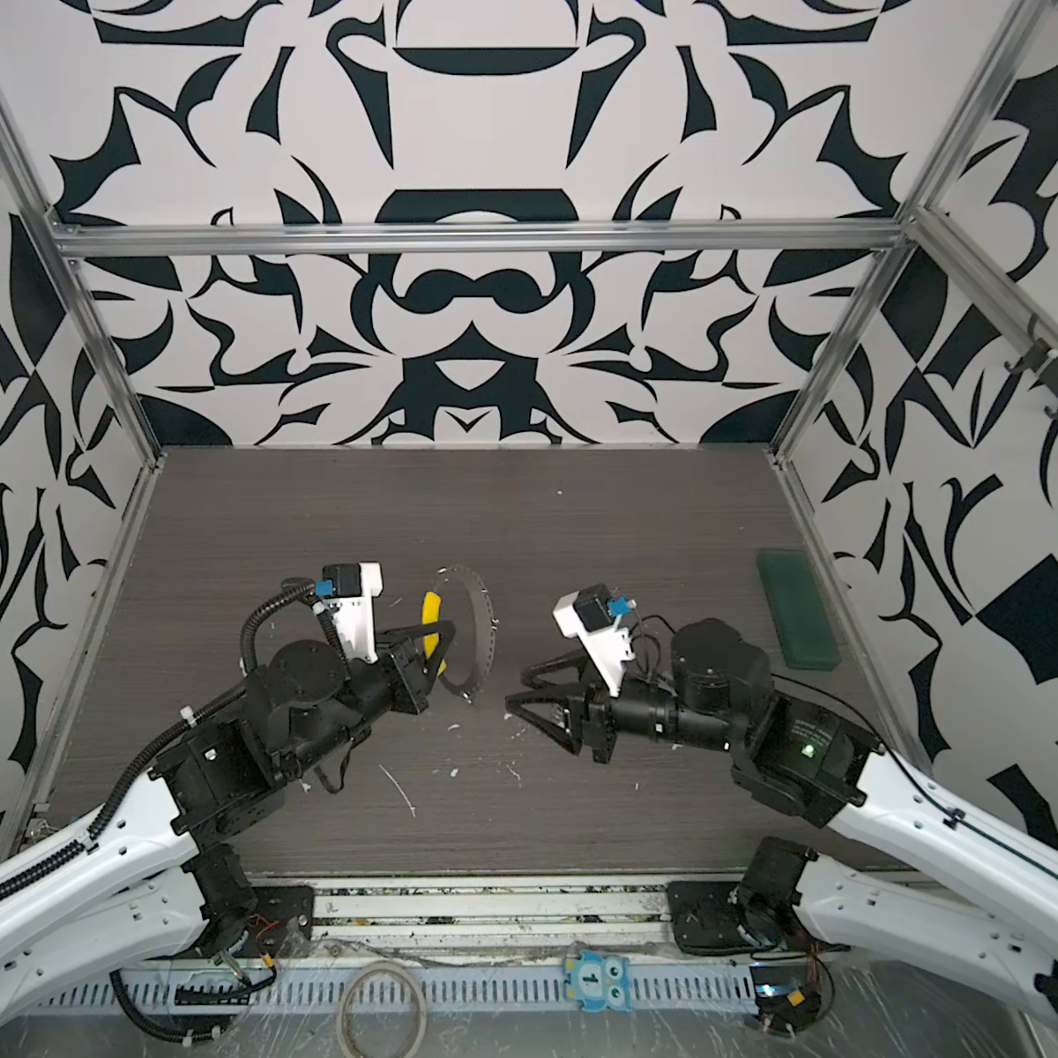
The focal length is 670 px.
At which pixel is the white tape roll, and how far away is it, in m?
(380, 964), 0.724 m
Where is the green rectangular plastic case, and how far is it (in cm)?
(793, 587), 103.4 cm
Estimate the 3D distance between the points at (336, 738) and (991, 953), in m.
0.533
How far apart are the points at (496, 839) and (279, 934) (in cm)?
26.7
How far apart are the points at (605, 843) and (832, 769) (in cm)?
38.8
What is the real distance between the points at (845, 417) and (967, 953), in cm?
81.2
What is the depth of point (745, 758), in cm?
52.5
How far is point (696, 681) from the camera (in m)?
0.516
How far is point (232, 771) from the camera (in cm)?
51.5
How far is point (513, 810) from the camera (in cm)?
83.7
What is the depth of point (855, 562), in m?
1.080
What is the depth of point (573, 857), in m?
0.802
